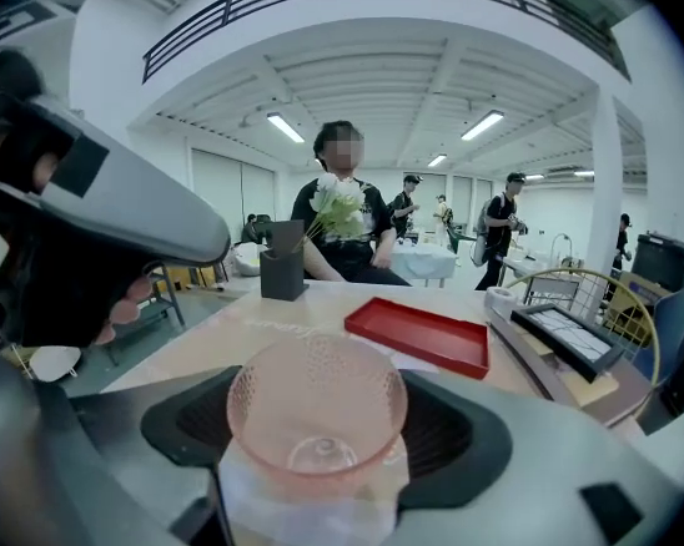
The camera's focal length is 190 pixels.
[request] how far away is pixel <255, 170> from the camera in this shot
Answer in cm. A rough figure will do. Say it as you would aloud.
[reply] three hundred eighty-seven centimetres
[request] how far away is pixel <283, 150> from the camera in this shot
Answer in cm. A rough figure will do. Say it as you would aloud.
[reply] three hundred seventy-three centimetres
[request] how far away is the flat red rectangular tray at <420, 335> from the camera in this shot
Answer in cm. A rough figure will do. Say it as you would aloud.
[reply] twenty-five centimetres
